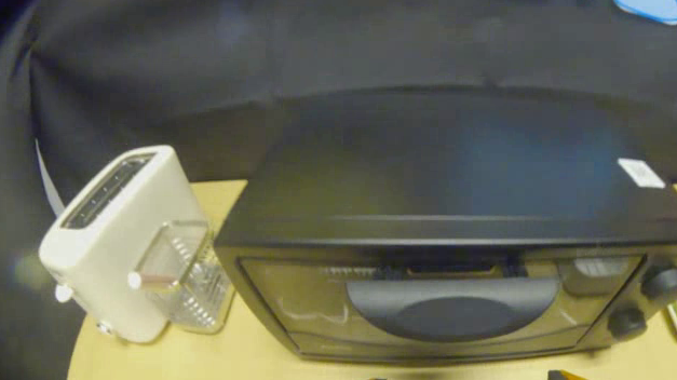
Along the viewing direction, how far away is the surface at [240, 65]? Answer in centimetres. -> Around 48.7 cm.
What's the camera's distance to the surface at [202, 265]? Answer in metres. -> The camera is 0.361 m from the surface at [202, 265].
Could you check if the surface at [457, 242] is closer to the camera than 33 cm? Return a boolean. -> True
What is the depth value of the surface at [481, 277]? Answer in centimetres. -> The depth is 15.7 cm.
